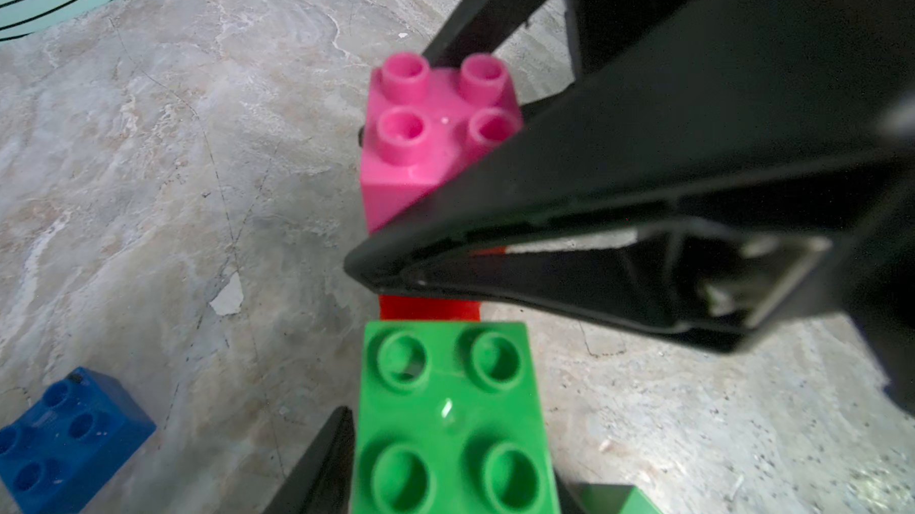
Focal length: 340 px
- Which way should you move, and how far in each direction, so you point directly at the pink brick near (444, 115)?
- 0.4 cm right, then 7.5 cm up.
- What two moves in the plane perpendicular to the gripper's axis would put the TCP in line with the blue brick near (55, 456)?
- 12.2 cm left, then 2.8 cm down.
- How far do I need to slide sideways to line up with the green brick near (453, 456)?
- 0.5 cm right.
- How far away along the pointing direction is the blue brick near (55, 456) from the gripper fingertips?
- 0.5 cm.
